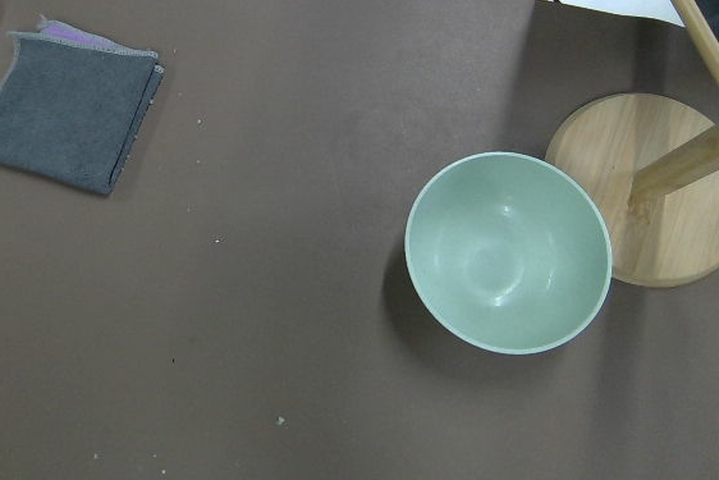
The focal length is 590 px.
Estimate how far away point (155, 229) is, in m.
0.466
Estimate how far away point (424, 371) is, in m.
0.425
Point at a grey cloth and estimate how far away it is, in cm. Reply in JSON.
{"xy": [63, 115], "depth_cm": 48.8}
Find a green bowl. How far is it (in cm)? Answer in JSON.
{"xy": [507, 242], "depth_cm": 43.8}
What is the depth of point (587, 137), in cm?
45.9
